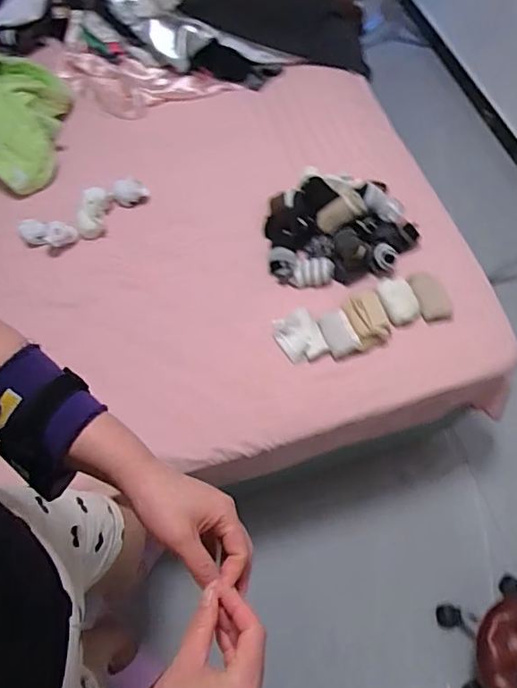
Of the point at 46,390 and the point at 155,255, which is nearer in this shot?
the point at 46,390

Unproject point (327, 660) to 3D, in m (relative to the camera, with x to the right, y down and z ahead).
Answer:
(0.196, 0.896, 1.441)

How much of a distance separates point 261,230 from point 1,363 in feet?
2.763

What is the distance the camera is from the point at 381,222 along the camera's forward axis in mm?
1108

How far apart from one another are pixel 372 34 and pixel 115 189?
1812 mm

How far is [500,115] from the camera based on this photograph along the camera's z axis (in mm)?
2263

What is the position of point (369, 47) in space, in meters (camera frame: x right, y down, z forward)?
(0.531, -1.415, 2.405)

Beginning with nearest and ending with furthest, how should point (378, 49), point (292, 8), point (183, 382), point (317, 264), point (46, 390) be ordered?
1. point (46, 390)
2. point (183, 382)
3. point (317, 264)
4. point (292, 8)
5. point (378, 49)

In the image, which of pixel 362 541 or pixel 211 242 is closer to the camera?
pixel 211 242

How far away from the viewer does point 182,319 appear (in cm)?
108.1

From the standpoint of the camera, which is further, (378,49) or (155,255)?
(378,49)

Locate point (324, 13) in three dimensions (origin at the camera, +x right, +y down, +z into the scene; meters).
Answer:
(0.182, -0.915, 1.394)

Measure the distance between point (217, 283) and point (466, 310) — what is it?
547 mm

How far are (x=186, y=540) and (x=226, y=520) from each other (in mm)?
39

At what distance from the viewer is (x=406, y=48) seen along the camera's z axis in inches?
93.99

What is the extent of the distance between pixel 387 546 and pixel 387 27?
7.329ft

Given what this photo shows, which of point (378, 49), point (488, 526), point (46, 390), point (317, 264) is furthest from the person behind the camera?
point (378, 49)

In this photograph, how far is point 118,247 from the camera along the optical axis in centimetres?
116.7

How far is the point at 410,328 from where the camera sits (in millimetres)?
1073

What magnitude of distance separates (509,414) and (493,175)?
1.031 metres

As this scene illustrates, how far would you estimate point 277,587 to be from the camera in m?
1.610

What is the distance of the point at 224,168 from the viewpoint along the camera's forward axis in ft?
4.298

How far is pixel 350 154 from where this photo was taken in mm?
1334
